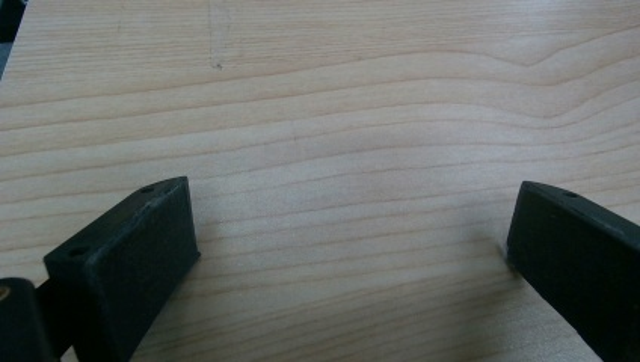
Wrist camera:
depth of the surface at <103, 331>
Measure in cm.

Roughly 5.6 cm.

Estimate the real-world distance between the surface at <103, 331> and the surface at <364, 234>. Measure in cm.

My estimate is 6.7 cm.

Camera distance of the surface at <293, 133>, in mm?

Estimated at 115 mm.

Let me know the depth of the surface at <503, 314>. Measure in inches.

Roughly 3.5 in.

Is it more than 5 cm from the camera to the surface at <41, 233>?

yes

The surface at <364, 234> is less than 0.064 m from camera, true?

no

